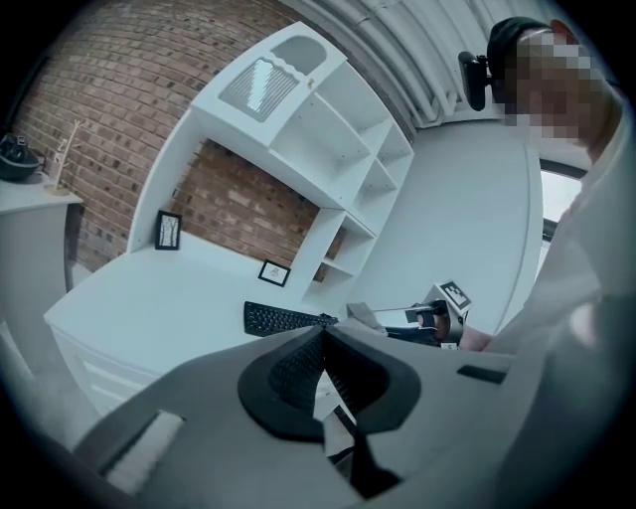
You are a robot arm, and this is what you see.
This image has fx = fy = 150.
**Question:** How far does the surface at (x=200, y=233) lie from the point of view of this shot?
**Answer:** Depth: 0.639 m.

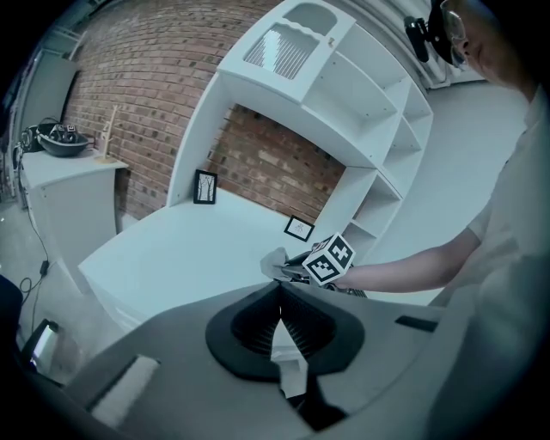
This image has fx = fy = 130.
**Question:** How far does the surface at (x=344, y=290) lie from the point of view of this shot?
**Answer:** Depth: 0.286 m.

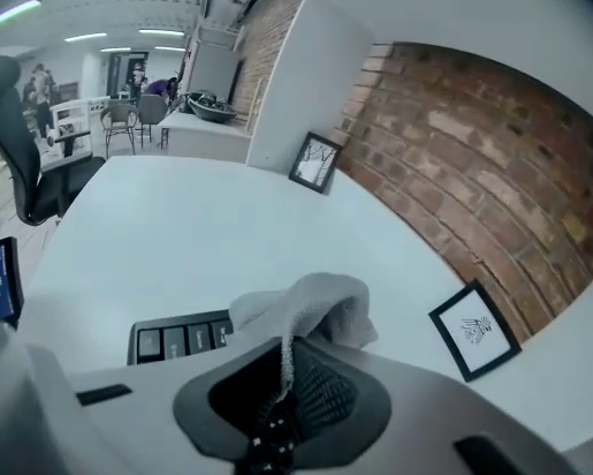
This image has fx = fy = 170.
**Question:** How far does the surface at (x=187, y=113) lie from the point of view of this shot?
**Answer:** Depth: 1.070 m.

